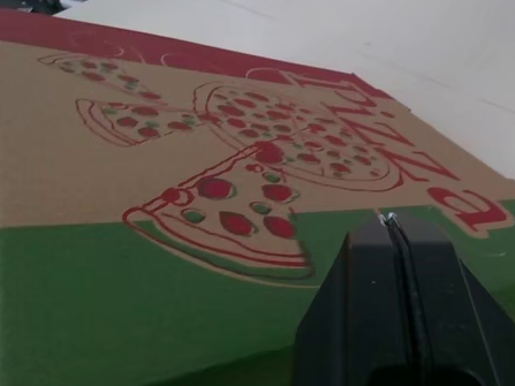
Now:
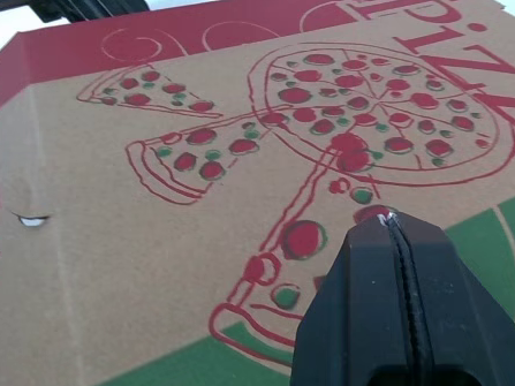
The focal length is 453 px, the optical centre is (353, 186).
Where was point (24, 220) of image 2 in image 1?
out of view
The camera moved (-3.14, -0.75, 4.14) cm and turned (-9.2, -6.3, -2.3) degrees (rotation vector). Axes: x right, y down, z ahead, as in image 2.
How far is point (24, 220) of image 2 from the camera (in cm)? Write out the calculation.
Match in image 1: out of view, so can't triangulate
Estimated depth ≈ 11.7 cm
